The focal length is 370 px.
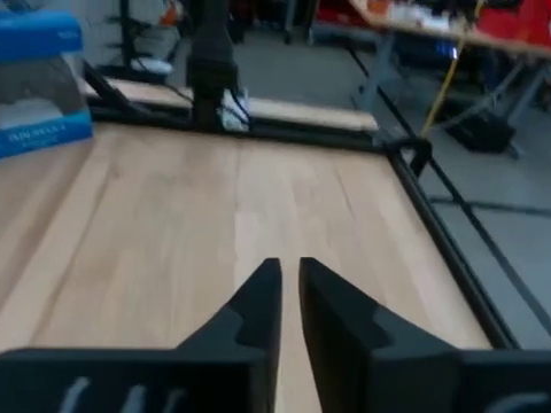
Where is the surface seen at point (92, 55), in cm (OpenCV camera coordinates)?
(-120.9, -99.6, 235.4)

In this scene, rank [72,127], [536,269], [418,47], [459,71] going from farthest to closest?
[459,71] → [418,47] → [536,269] → [72,127]

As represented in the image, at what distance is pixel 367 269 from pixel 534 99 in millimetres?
4115

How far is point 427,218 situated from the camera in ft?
1.933

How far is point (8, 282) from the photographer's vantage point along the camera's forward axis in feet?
1.213

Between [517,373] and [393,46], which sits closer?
[517,373]

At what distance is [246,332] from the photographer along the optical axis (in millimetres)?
62

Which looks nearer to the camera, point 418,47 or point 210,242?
point 210,242

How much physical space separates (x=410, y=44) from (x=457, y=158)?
3.394 ft

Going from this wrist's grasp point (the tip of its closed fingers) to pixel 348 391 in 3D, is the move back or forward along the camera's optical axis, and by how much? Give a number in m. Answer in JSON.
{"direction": "back", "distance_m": 0.043}

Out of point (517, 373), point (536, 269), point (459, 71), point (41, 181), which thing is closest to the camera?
point (517, 373)

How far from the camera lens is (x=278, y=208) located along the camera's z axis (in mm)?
552

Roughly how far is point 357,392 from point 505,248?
2.214m

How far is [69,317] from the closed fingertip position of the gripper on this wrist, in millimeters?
337

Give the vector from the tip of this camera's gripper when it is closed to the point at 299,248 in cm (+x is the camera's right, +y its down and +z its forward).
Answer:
(2.7, 3.7, 38.7)

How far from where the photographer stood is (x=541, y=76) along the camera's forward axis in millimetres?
2743

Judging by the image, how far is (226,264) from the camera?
451 millimetres

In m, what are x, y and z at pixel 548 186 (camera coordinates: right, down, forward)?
(1.804, -0.133, 2.561)

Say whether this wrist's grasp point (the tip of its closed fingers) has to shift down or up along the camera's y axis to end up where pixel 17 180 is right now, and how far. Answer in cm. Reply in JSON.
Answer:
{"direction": "up", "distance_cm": 5.5}

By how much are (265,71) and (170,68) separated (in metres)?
0.962

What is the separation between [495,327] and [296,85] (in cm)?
289.7

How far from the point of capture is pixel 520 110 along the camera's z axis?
2926mm

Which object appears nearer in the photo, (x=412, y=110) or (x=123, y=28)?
(x=123, y=28)

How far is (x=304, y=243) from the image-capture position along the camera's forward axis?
50.5cm

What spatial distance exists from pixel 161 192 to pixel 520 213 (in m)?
2.321

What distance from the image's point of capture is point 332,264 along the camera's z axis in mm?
486

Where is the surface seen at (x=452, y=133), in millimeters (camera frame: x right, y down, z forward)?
(1353, -559, 2922)
